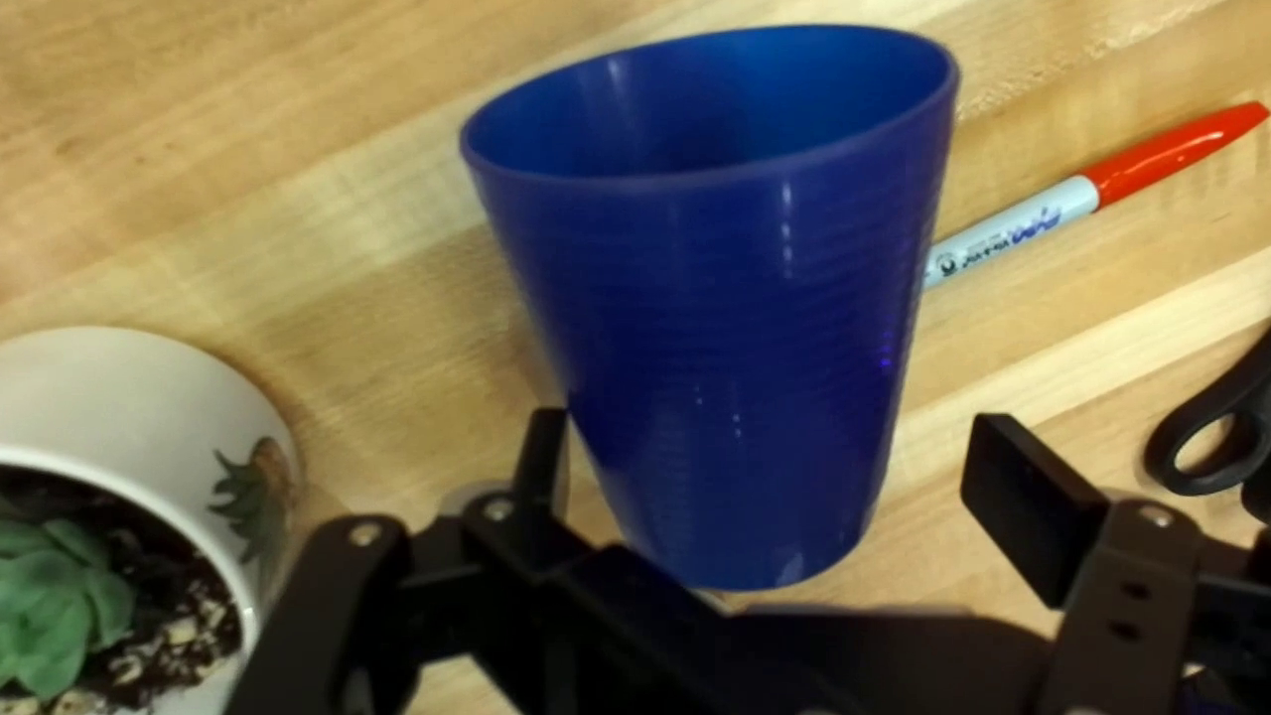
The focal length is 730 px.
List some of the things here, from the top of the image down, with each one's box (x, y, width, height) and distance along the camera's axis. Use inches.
1. blue plastic cup: [461, 26, 498, 564], 3.8 in
2. red marker: [924, 101, 347, 187], 7.4 in
3. white plant pot: [0, 327, 303, 388], 5.4 in
4. green succulent plant: [0, 518, 136, 183], 5.3 in

